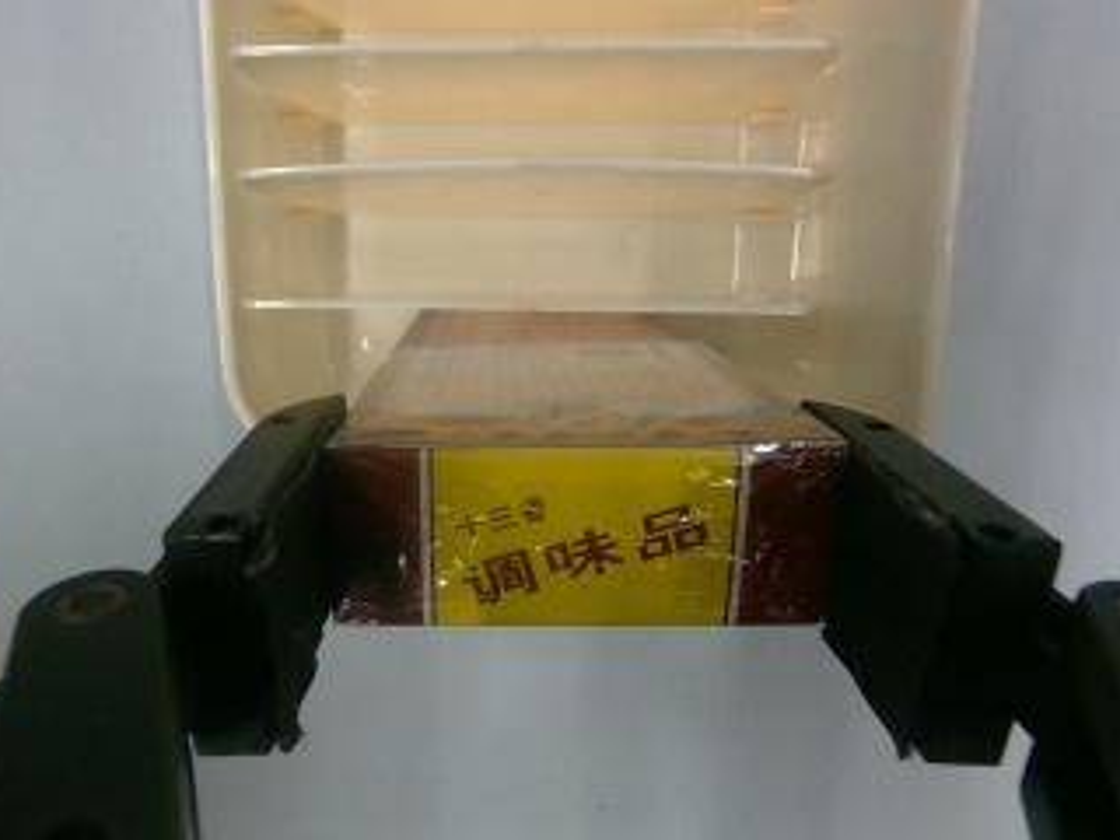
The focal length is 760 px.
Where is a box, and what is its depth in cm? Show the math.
Location: (582, 481)
Edges: (334, 469), (838, 469)
Apparent size = 838 - 334 = 504 px
True size ~ 5.0 cm
Depth = focal length * true size / apparent size = 760 * 5.0 / 504 = 7.5 cm
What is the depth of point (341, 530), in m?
0.077
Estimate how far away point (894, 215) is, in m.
0.137
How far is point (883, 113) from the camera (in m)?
0.139
